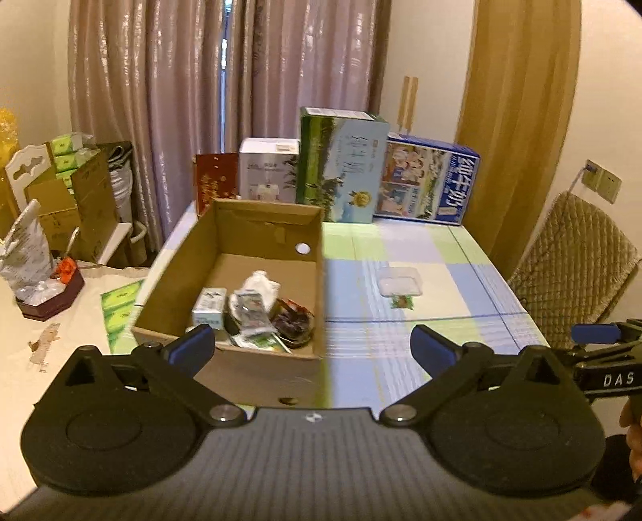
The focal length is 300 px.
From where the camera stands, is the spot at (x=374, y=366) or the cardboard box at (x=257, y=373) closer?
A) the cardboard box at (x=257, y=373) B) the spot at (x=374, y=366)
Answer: A) the cardboard box at (x=257, y=373)
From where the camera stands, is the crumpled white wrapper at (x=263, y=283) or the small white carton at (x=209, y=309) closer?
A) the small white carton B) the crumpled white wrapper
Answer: A) the small white carton
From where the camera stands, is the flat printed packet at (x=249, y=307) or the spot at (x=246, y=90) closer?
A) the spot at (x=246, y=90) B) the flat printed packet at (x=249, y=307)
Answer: B) the flat printed packet at (x=249, y=307)
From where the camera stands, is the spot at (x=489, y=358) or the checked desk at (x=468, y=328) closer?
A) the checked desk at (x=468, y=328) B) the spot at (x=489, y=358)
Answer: B) the spot at (x=489, y=358)
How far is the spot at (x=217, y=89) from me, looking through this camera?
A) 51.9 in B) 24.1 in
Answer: A) 51.9 in
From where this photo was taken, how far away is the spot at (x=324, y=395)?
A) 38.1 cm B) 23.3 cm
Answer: A) 38.1 cm
